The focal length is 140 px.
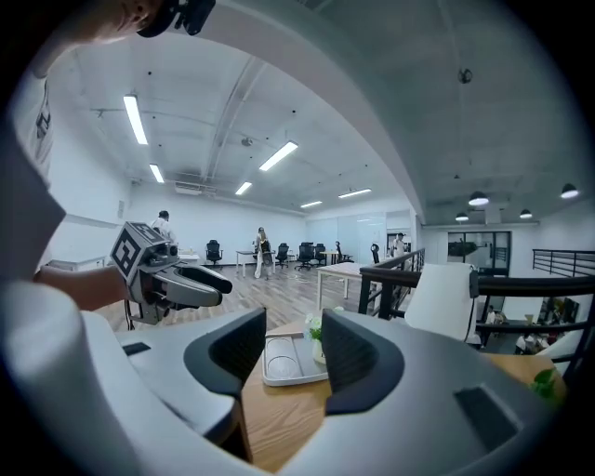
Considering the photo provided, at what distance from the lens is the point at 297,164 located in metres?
4.01

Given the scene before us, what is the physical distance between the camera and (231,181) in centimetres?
489.8

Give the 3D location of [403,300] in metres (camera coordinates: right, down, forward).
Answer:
(1.888, 1.116, 1.973)

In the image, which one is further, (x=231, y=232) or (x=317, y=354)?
(x=231, y=232)

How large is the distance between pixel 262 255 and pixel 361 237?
3605mm

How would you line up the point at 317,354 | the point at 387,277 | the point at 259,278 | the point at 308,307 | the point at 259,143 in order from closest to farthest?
the point at 317,354, the point at 387,277, the point at 308,307, the point at 259,143, the point at 259,278

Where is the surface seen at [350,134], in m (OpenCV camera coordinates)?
(1.216, -2.327, 2.632)

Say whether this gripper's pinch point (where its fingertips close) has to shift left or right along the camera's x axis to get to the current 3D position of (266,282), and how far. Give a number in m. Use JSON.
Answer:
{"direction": "left", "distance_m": 0.819}

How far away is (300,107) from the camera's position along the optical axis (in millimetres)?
2003

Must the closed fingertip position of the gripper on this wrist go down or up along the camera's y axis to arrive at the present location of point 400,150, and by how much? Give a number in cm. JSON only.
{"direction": "up", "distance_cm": 104.7}

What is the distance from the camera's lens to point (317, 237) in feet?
19.90

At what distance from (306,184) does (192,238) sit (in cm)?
482.9

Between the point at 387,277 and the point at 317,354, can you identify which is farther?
the point at 387,277

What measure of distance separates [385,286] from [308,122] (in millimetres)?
3135

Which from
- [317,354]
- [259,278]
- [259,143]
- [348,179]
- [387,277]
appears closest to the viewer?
[317,354]

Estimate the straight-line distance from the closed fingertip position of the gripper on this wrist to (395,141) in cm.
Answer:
178.6

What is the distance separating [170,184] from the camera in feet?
13.02

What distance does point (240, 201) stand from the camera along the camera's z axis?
17.452ft

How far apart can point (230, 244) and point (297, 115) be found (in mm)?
4760

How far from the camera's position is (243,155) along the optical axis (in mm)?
3475

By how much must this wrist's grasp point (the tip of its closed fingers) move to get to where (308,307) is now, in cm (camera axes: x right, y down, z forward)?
(22.2, 120.7, 224.7)

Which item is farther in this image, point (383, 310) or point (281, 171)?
point (281, 171)

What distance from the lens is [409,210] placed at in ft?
13.13

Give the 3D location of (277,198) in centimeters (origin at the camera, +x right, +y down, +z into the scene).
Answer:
(-81.3, -168.5, 592.9)

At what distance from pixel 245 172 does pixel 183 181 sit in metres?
2.20

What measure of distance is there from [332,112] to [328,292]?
3768mm

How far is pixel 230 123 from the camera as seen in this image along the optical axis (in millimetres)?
2101
